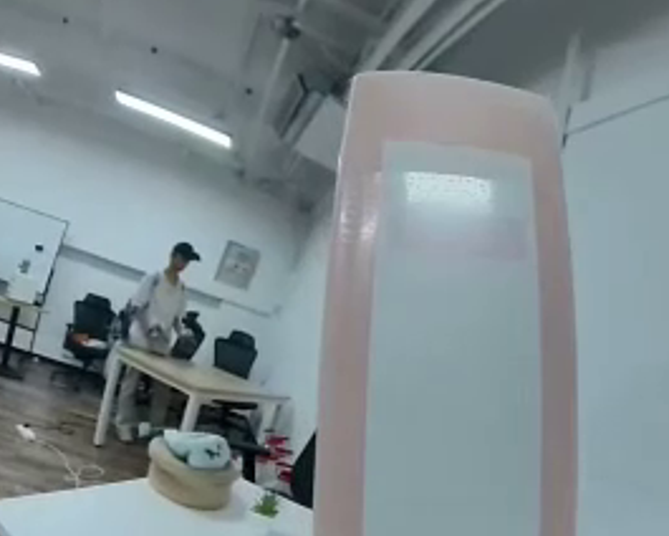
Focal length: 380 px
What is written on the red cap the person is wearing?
The person's cap isn't red; it's dark, and no writing can be made out on it.

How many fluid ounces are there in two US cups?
There are 16 US fluid ounces in two US cups.

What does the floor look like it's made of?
The floor looks like it's made of wood or wood-effect planks.

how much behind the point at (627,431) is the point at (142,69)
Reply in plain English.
by 3.74 m

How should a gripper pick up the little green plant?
Gently, from its base, without crushing the leaves.

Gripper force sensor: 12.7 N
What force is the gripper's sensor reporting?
The gripper's force sensor is reporting 12.7 N.

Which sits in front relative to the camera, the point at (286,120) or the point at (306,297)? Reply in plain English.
The point at (286,120) is the nearer one.

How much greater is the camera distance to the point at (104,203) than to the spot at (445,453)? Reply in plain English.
It's 4.87 m farther away.

